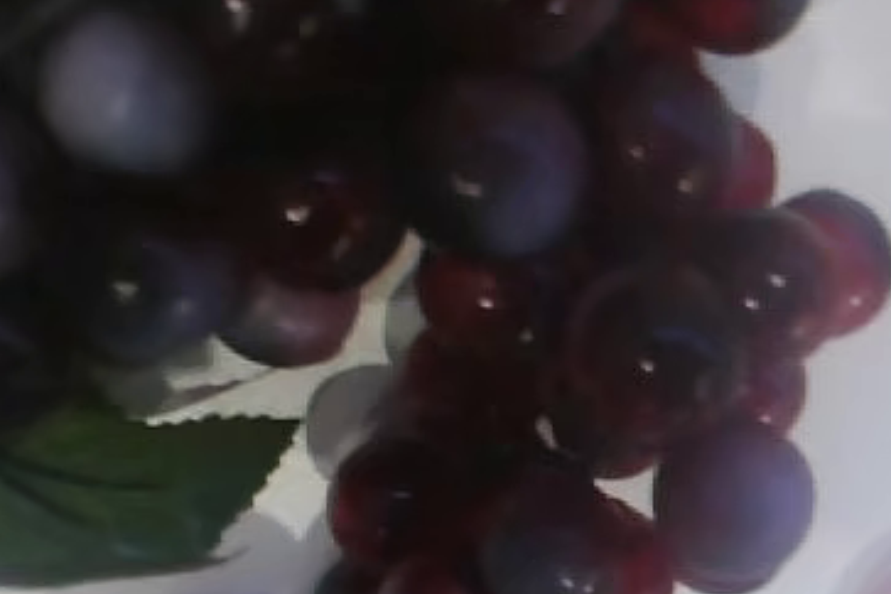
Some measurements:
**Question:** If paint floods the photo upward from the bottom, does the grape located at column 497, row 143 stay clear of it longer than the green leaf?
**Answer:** yes

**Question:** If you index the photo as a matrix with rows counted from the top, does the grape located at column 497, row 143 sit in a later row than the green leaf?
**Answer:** no

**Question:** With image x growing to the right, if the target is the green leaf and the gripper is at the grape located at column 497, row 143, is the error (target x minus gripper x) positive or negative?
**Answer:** negative

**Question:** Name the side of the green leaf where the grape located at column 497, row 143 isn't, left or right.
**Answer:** left

